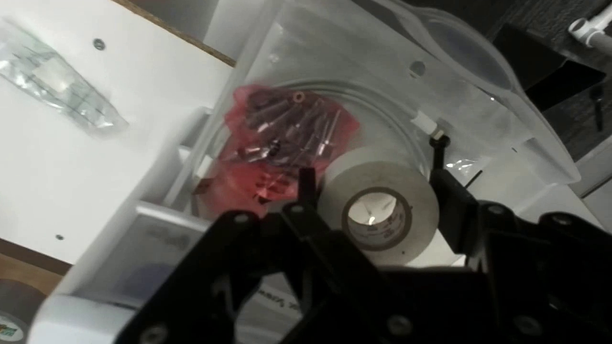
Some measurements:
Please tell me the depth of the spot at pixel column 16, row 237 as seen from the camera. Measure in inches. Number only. 14.3
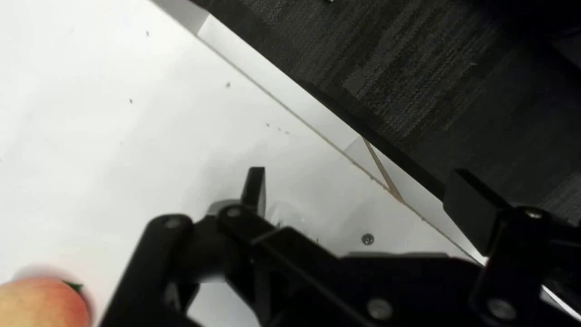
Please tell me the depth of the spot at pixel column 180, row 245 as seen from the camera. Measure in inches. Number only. 3.8
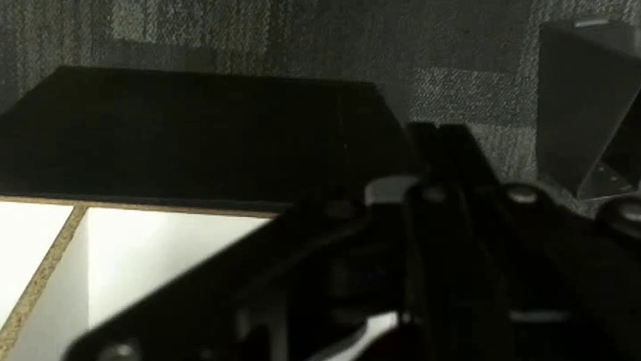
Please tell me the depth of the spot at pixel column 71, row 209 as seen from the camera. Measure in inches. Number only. 22.9
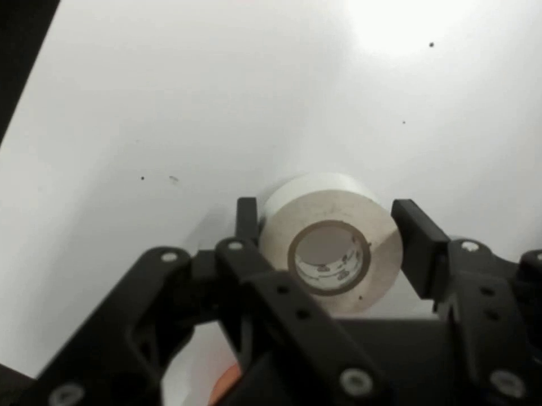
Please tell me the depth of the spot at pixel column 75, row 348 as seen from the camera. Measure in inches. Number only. 3.2
